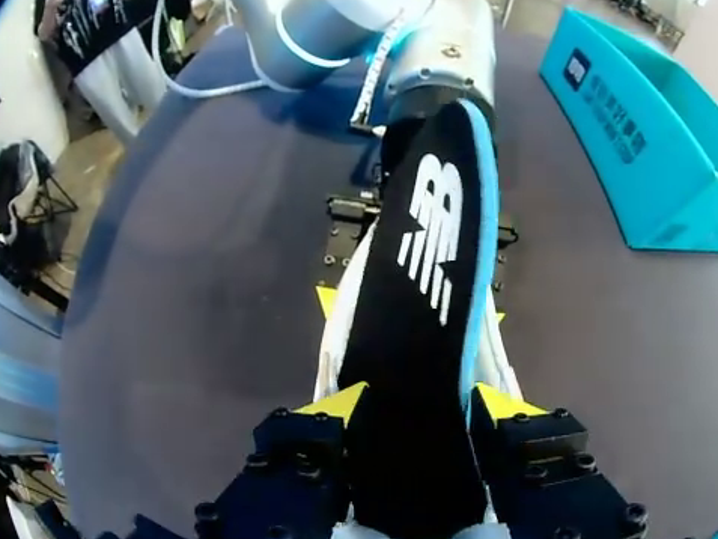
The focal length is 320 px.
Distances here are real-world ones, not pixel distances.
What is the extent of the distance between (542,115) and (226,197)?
410 millimetres

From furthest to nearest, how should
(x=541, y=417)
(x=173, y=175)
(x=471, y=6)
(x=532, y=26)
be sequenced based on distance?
(x=532, y=26) > (x=173, y=175) > (x=471, y=6) > (x=541, y=417)

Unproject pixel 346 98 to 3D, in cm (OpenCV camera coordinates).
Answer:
(-2.3, -21.1, 35.6)

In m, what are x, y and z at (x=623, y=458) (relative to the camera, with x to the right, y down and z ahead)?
(0.216, 0.169, 0.163)

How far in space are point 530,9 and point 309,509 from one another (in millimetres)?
4510

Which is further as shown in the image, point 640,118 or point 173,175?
point 173,175

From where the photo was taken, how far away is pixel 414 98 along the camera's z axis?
0.19m

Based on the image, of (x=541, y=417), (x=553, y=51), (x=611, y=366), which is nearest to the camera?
(x=541, y=417)

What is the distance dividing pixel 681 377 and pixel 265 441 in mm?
373

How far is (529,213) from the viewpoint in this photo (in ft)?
0.90

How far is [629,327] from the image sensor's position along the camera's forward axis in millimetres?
215

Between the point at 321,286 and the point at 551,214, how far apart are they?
0.24m

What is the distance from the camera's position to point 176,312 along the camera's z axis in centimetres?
24.5

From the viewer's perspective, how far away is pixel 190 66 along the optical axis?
443 millimetres

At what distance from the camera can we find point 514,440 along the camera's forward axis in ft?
0.23

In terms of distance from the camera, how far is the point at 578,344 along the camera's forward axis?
0.706 feet

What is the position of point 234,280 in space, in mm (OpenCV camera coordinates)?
(-107, 9, 256)

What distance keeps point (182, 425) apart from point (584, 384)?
1.082 feet

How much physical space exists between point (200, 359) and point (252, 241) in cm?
10.9

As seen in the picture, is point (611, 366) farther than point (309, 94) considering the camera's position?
No

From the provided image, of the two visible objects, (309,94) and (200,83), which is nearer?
(309,94)

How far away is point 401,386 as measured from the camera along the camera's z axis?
11.5 centimetres

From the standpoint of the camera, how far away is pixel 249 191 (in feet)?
0.97
